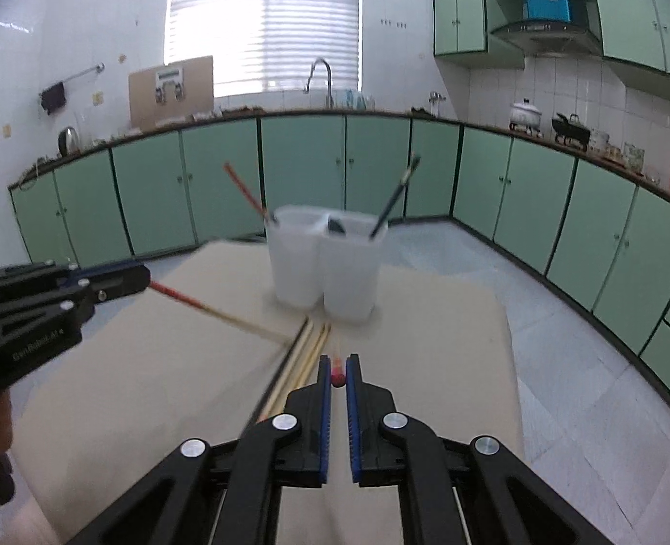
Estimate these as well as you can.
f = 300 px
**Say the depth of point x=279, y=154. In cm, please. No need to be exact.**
Point x=279, y=154 sits about 155 cm away.

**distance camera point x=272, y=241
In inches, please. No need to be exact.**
I'd estimate 14 in.

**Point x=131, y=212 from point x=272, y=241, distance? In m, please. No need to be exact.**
~1.55 m

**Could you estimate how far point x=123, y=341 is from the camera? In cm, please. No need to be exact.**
Roughly 34 cm from the viewpoint.

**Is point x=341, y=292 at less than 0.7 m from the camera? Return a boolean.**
True

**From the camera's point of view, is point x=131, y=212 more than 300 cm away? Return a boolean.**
False

